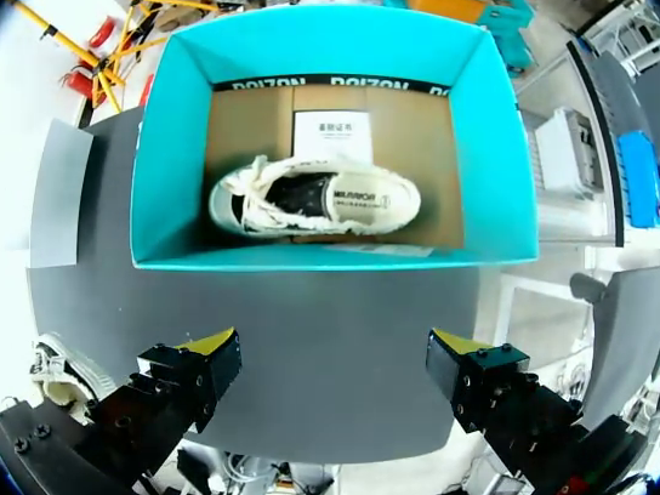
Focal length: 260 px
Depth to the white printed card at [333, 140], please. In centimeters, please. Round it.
34cm from the camera.
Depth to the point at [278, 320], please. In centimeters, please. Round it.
35cm from the camera.
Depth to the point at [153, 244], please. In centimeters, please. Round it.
23cm from the camera.
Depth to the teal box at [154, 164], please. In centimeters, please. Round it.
22cm from the camera.
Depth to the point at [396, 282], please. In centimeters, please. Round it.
35cm from the camera.
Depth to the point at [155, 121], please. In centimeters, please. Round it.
21cm from the camera.
